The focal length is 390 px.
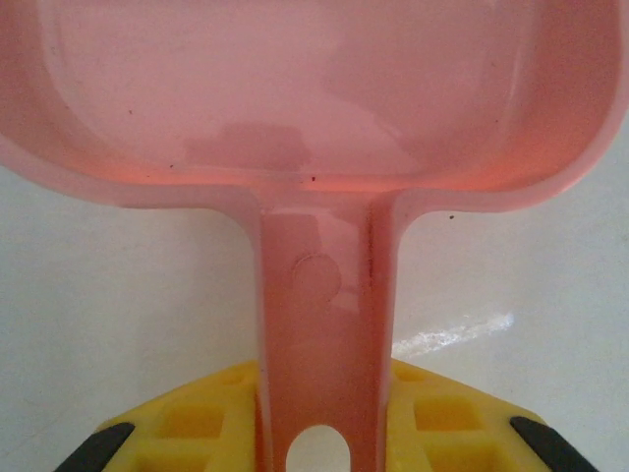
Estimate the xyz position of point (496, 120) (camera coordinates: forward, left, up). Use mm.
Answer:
(105, -50, 31)

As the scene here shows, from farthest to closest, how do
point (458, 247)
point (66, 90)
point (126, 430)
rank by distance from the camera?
point (458, 247), point (66, 90), point (126, 430)

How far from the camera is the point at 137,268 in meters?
0.094

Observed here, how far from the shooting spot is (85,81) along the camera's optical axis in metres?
0.086

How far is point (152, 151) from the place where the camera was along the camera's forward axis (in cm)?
8.9

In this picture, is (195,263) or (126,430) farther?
(195,263)

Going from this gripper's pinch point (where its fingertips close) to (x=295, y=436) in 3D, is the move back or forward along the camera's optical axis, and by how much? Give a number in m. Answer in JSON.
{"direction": "back", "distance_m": 0.021}

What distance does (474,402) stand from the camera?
0.232 ft

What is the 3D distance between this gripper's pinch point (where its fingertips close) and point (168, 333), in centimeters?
4.0

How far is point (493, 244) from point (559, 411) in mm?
57

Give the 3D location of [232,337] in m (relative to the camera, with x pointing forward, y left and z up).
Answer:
(0.099, 0.021, -0.026)

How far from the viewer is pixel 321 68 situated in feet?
0.317

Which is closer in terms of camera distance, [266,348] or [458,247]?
[266,348]

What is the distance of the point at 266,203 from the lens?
0.067 meters

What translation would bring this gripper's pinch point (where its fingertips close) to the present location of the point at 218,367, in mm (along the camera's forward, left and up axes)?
(5, 26, 1)

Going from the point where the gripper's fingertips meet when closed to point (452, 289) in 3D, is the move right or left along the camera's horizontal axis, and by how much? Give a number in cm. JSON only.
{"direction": "right", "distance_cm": 3.8}

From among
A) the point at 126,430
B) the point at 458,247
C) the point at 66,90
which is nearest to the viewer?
the point at 126,430

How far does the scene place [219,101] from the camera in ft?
0.301

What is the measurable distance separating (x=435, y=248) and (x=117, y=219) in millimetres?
84

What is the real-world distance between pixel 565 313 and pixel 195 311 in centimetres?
10.9

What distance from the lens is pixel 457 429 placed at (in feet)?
0.239

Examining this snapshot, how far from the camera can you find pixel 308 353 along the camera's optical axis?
71 millimetres

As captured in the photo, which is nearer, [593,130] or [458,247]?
[593,130]

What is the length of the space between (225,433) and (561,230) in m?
0.109

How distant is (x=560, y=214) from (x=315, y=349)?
0.091 meters

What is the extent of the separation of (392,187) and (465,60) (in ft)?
0.130

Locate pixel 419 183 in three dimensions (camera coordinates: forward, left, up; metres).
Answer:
(0.103, -0.028, 0.014)
